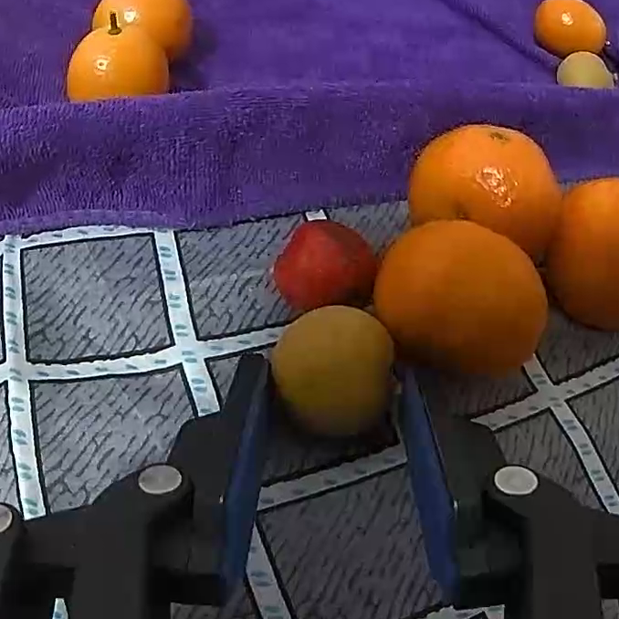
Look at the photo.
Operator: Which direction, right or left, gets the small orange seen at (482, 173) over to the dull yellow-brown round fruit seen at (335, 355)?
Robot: Left
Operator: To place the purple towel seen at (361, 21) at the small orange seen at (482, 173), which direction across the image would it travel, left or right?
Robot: Right
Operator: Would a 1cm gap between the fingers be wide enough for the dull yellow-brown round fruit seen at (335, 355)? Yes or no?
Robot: No
